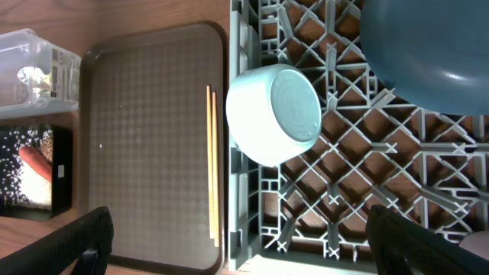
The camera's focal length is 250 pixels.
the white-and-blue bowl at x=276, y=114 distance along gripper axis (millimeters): 161
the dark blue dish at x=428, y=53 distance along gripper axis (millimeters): 164
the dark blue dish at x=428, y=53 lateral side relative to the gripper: right
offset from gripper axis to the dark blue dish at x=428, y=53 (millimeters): right by 168; up by 47
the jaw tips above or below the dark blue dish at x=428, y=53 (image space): below
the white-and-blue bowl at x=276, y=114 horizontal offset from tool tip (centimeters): right by 3
